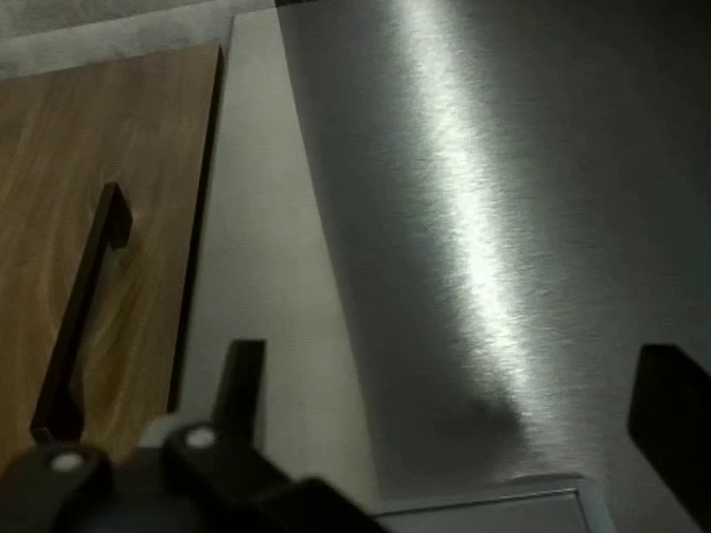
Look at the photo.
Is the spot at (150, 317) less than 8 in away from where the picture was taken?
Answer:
No
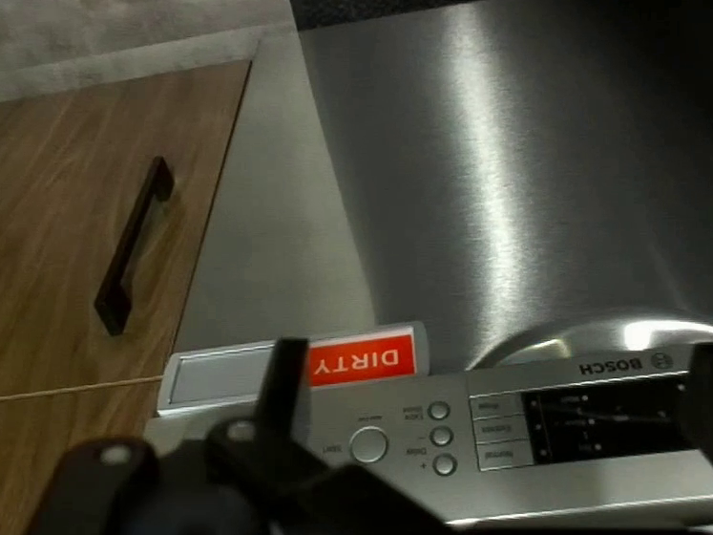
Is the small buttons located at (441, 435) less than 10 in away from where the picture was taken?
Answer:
No
